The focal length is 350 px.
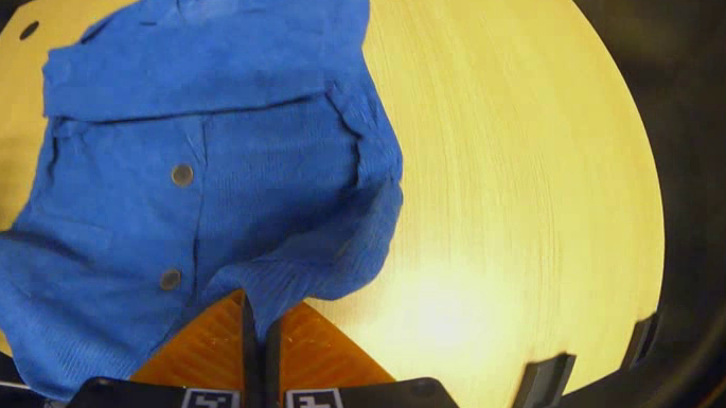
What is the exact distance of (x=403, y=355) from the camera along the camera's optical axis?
24.8 cm

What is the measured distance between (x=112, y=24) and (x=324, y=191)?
1.354 feet

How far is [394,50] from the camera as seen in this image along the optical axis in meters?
0.333

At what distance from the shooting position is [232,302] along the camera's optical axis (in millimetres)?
121

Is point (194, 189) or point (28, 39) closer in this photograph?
point (194, 189)

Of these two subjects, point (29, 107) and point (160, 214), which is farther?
point (29, 107)

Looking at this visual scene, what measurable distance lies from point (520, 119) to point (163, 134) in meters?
0.352

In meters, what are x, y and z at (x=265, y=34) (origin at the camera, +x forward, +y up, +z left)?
(0.310, 0.204, 0.093)

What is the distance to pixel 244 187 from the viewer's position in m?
0.263

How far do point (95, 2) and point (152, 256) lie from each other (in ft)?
1.747

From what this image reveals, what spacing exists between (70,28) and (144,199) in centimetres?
43.9

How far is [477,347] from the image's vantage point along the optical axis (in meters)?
0.254

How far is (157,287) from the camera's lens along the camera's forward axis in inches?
9.08

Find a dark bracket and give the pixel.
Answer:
(541,385)

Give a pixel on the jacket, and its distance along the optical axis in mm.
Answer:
(208, 132), 274 mm

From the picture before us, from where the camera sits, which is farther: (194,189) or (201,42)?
(201,42)

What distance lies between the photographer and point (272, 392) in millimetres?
76

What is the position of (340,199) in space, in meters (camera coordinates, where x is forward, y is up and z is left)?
(0.267, 0.004, 0.017)

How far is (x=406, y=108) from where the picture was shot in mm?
310
